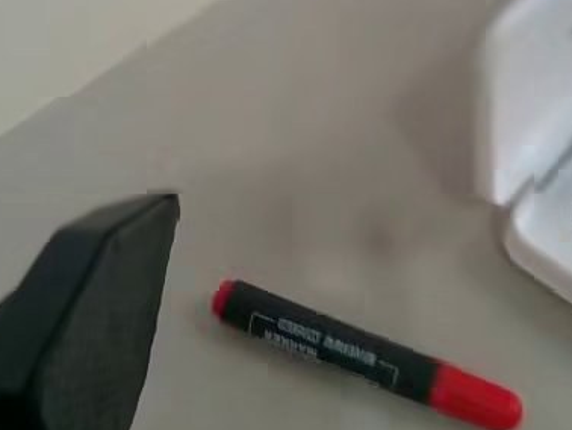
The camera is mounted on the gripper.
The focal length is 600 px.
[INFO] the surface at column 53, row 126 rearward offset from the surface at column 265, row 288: 2.5 inches.
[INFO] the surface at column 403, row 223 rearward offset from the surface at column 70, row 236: 6.7 inches.
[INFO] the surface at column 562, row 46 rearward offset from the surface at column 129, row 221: 4.6 inches.
